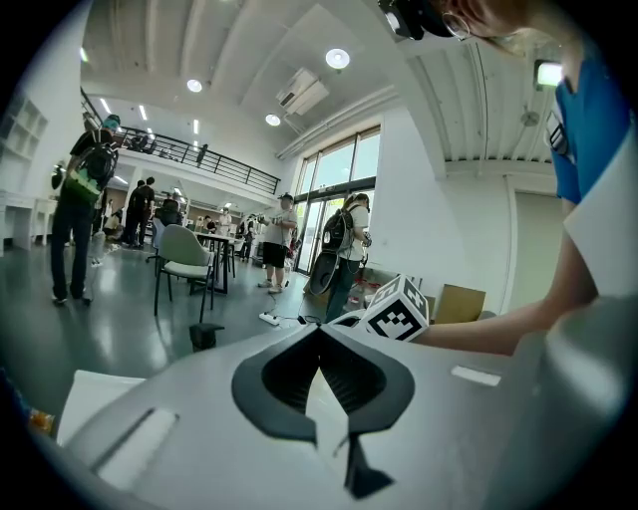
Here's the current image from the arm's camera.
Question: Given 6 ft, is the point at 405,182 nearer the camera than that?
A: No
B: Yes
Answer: A

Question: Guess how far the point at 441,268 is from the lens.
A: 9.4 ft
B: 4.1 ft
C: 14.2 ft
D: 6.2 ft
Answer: D

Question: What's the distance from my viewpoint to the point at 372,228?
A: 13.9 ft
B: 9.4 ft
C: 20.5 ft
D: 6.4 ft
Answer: B

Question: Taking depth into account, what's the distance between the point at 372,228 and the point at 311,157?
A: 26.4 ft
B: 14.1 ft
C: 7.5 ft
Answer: B

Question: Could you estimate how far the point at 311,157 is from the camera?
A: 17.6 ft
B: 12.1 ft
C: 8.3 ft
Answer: A

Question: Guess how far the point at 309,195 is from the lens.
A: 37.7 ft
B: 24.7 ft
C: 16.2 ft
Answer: C

